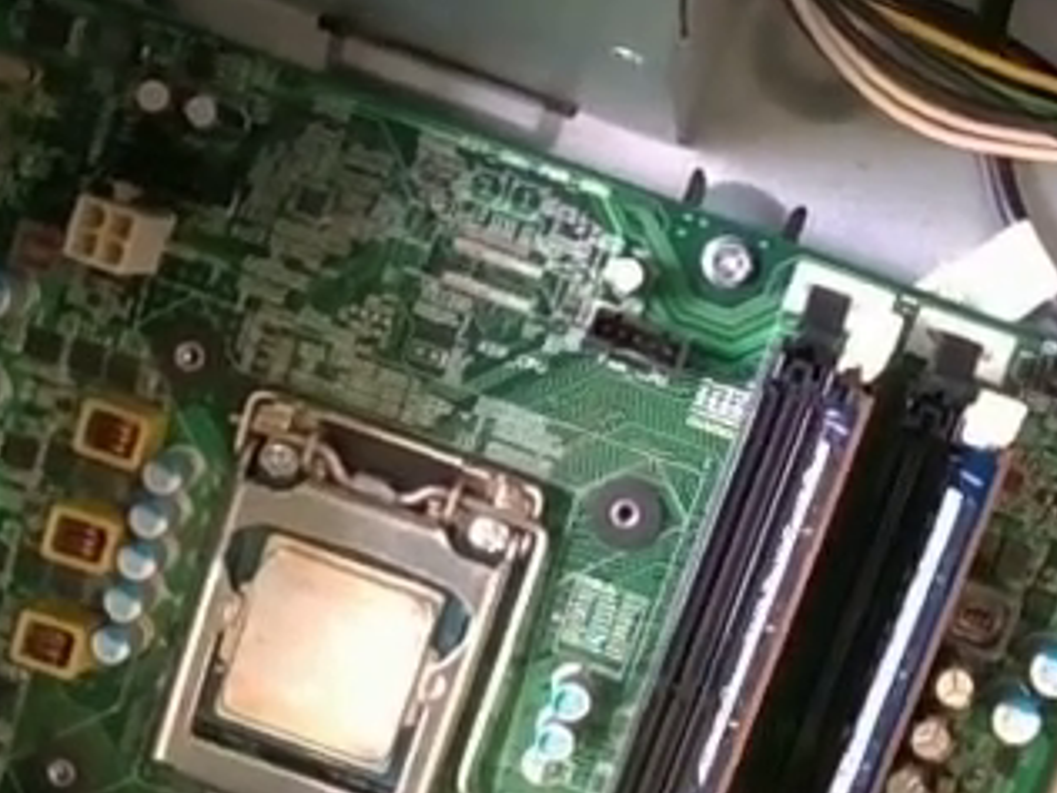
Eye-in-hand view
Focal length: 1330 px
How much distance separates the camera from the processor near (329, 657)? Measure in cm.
The camera is 21.5 centimeters from the processor near (329, 657).
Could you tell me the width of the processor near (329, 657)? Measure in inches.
Looks like 1.2 inches.
